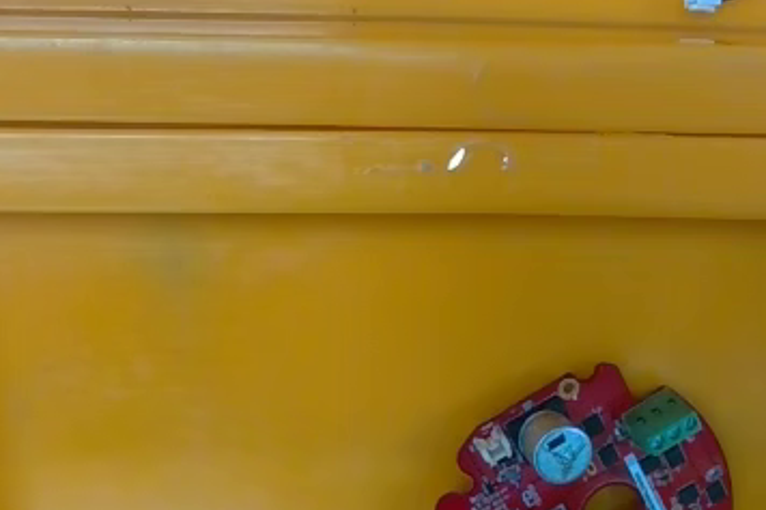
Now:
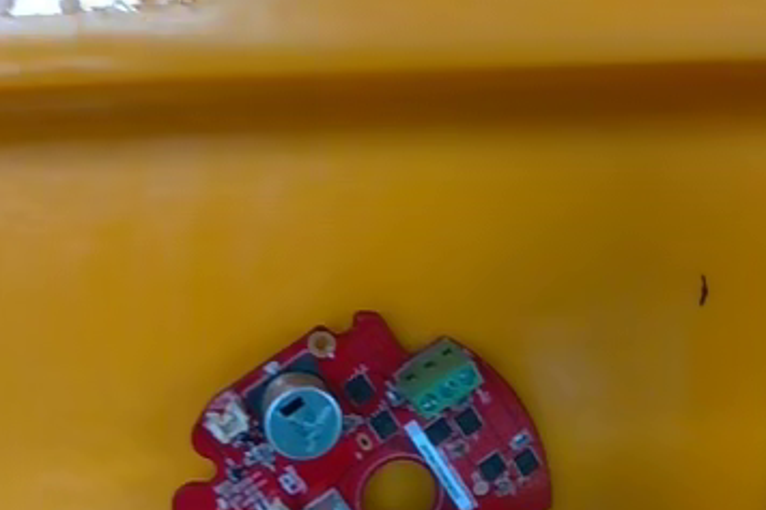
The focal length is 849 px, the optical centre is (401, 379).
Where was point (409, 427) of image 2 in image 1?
[628, 458]
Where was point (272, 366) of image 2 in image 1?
[528, 404]
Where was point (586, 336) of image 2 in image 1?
out of view
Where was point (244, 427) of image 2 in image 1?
[508, 453]
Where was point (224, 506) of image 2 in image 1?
out of view
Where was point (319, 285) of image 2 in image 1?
[568, 338]
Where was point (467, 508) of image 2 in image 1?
out of view
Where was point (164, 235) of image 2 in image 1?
[451, 292]
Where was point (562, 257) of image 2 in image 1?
out of view
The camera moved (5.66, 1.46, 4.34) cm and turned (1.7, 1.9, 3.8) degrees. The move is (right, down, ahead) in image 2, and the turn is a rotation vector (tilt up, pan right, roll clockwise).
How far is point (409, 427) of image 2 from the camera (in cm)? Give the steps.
Match in image 1: (628, 458)
Lens distortion: small
Without the rotation = (628, 458) rotated by (-1.7, -1.9, -3.8) degrees = (604, 468)
Disparity in x = 604 − 409 = 195 px
Pixels from centre = 604 − 401 = 203 px
Depth = (focal length × move right − pixels from centre × move ahead) ÷ disparity = (849 × 5.66 − 203 × 4.34) ÷ 195 = (4805.34 − 881.02) ÷ 195 = 3924.32 ÷ 195 = 20.1 cm
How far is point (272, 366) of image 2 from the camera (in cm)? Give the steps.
Match in image 1: (528, 404)
Lens distortion: small
Without the rotation = (528, 404) rotated by (-1.7, -1.9, -3.8) degrees = (502, 422)
Disparity in x = 502 − 272 = 230 px
Pixels from centre = 502 − 401 = 101 px
Depth = (focal length × move right − pixels from centre × move ahead) ÷ disparity = (849 × 5.66 − 101 × 4.34) ÷ 230 = (4805.34 − 438.34) ÷ 230 = 4367 ÷ 230 = 19.0 cm
